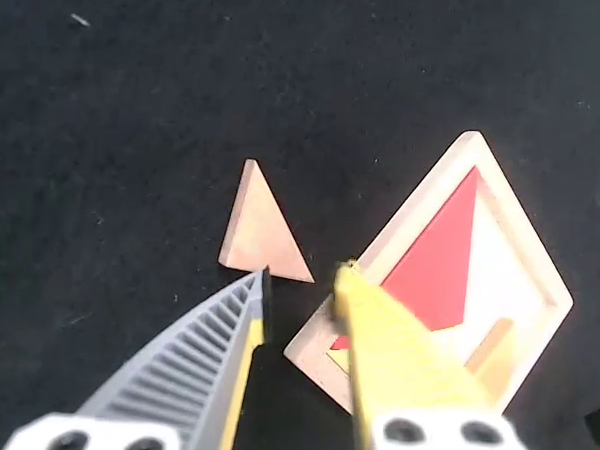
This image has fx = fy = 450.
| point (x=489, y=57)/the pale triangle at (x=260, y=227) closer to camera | the pale triangle at (x=260, y=227) |
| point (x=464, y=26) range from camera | 0.19m |
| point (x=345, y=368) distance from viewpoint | 0.18m |
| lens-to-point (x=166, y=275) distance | 0.14m |
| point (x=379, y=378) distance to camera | 0.09m |
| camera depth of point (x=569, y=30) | 0.23m |
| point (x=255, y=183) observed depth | 0.15m |
